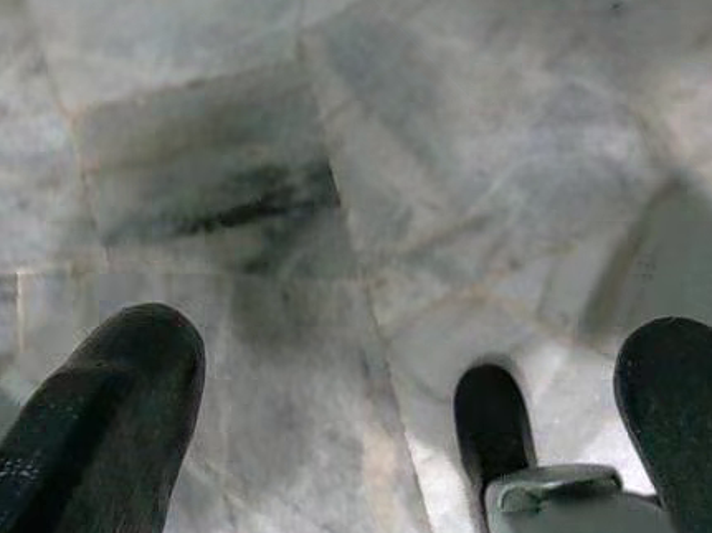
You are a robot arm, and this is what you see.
sensor-to-surface at (x=570, y=416) distance (inches) = 25
spatial distance the surface at (x=461, y=129) to the surface at (x=356, y=294) (inches) = 8
depth of the surface at (x=531, y=101) (inches) = 27
the surface at (x=461, y=129) z-depth (inches) = 27
sensor-to-surface at (x=14, y=301) distance (inches) = 30
the surface at (x=356, y=294) depth from viewpoint (inches) = 27
the surface at (x=666, y=287) depth value (inches) = 25
the surface at (x=519, y=131) observed depth (inches) = 27
